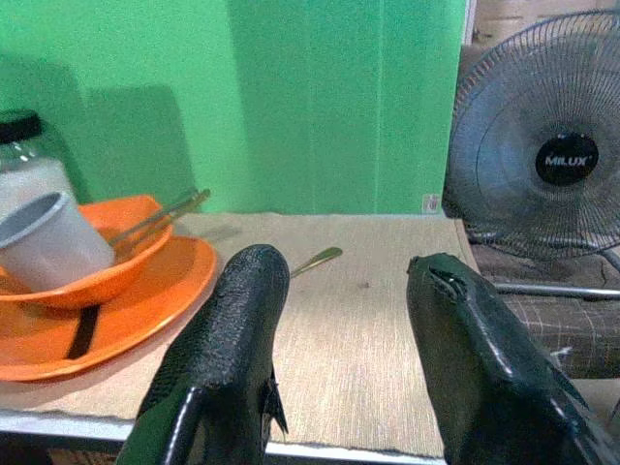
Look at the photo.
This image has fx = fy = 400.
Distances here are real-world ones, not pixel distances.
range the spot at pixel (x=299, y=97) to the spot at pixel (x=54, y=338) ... 0.35 metres
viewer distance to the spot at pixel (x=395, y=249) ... 0.47 metres
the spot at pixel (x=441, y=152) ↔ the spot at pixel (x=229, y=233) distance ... 0.29 metres
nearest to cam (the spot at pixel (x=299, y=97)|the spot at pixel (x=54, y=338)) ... the spot at pixel (x=54, y=338)
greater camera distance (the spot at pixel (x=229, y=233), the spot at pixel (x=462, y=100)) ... the spot at pixel (x=462, y=100)
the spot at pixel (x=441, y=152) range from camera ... 0.48 metres
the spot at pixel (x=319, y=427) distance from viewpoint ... 0.27 metres
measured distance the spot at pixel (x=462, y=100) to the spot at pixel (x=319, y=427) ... 0.64 metres
